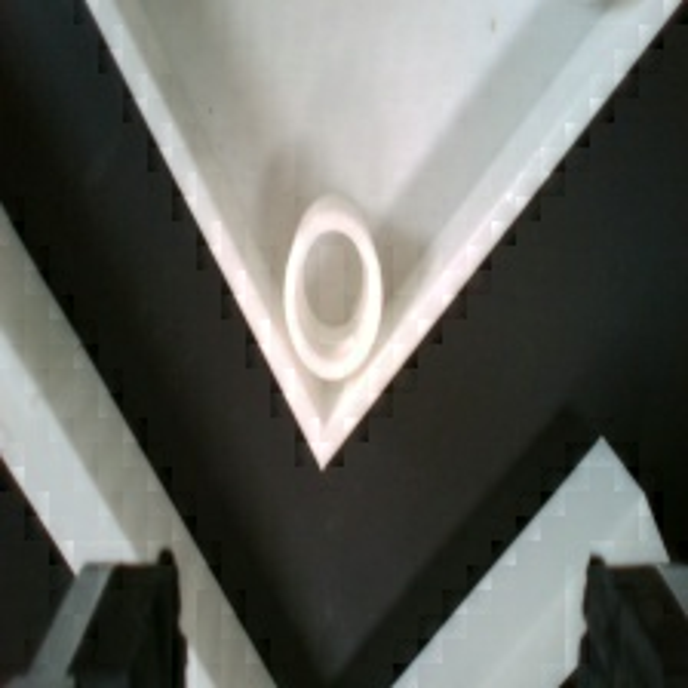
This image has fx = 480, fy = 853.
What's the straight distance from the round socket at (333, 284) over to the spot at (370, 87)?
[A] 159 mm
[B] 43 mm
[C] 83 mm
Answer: [B] 43 mm
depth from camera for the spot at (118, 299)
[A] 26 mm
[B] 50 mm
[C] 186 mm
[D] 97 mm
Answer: [C] 186 mm
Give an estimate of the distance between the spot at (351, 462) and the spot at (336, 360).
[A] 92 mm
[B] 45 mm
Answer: [B] 45 mm
